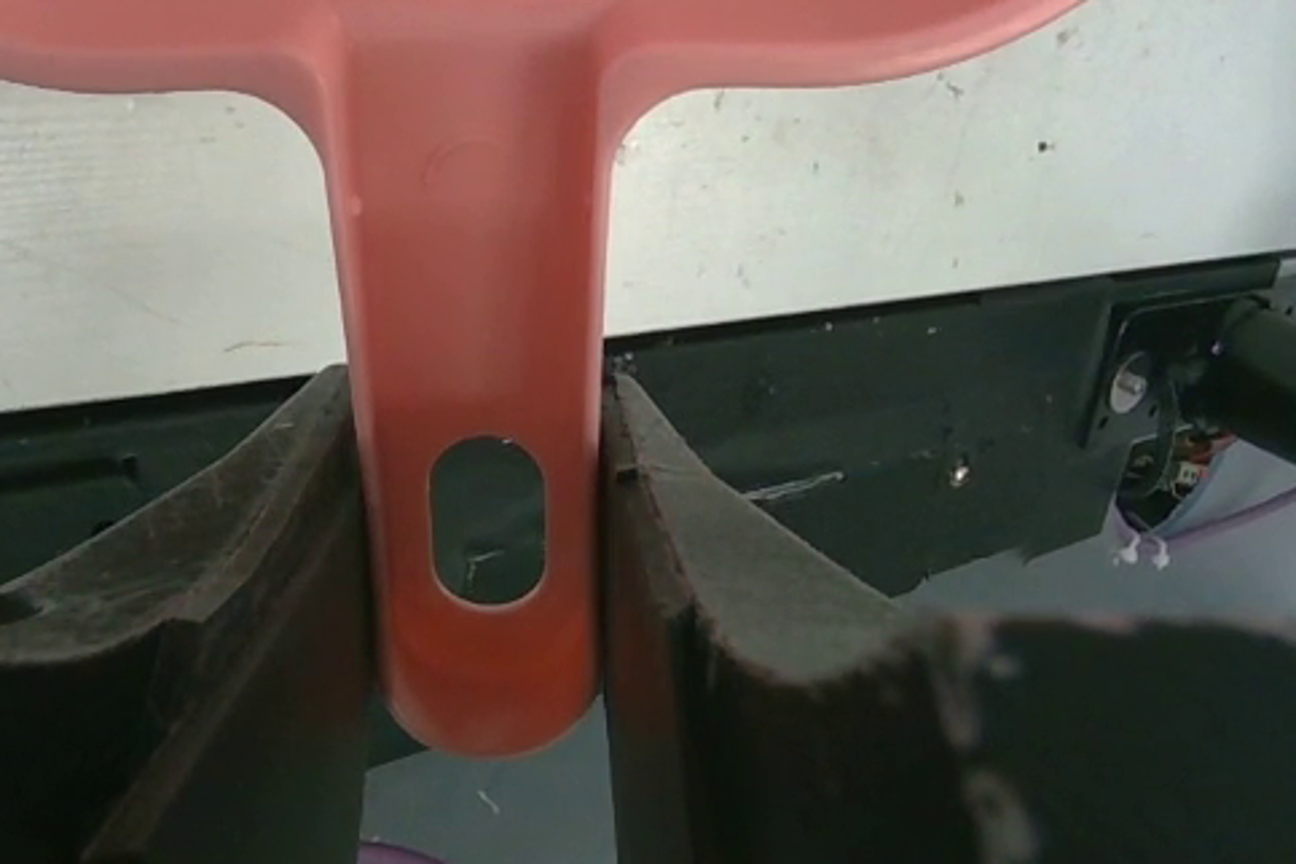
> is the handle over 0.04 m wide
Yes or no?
No.
